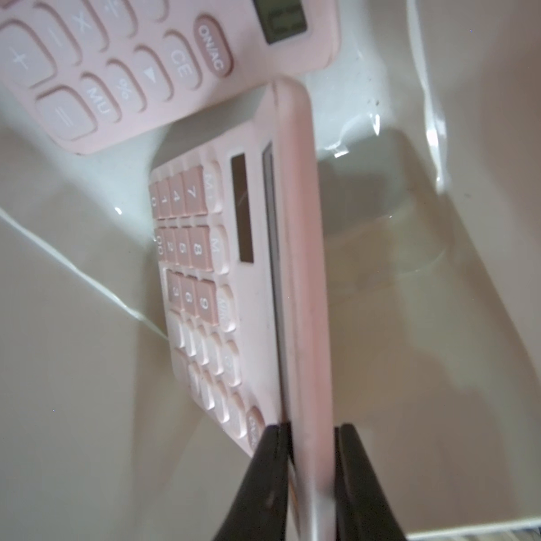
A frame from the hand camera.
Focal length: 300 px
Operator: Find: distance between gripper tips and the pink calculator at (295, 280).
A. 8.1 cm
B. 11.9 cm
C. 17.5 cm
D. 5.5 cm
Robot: D
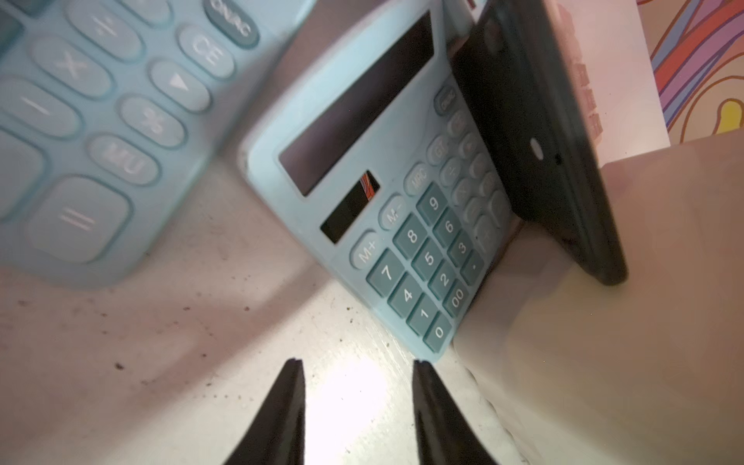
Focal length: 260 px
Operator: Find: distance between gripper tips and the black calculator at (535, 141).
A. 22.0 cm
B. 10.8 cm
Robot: B
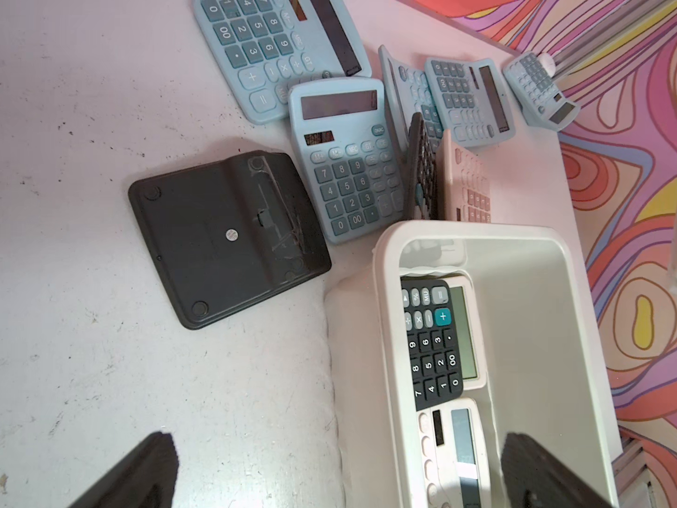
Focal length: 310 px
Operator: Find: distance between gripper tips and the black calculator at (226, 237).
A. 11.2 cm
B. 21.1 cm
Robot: B
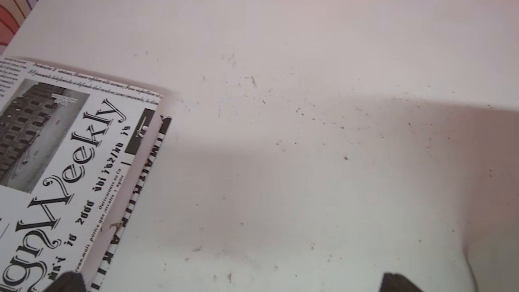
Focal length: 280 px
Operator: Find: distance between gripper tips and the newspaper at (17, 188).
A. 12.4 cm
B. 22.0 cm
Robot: B
